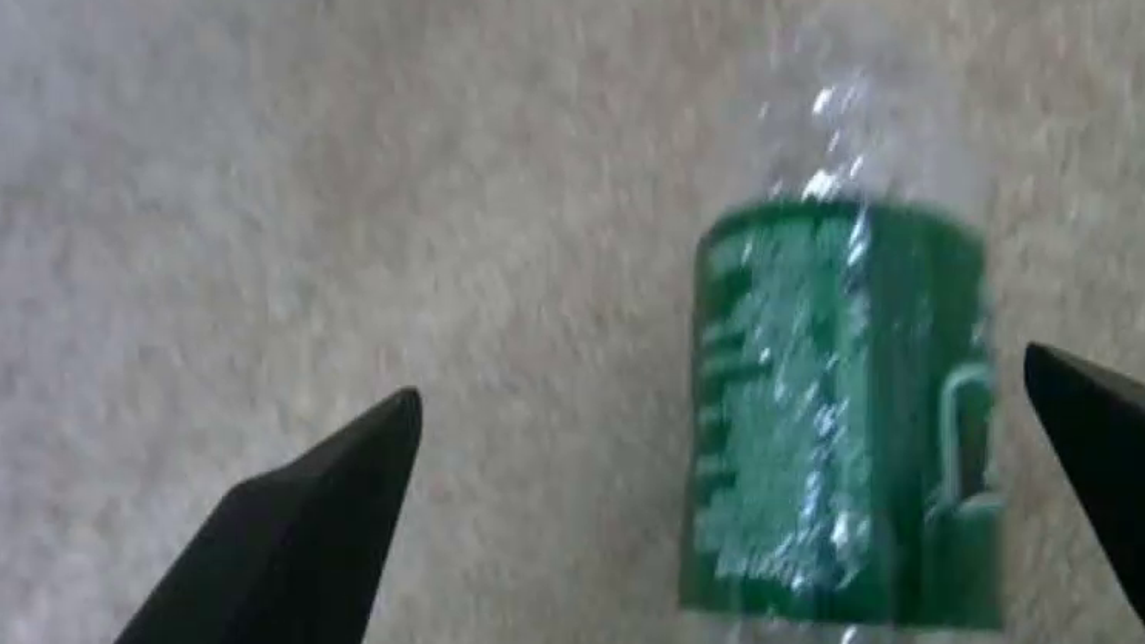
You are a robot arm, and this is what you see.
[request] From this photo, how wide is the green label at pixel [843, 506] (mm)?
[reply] 49
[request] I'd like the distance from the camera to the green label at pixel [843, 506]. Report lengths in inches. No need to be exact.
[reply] 5
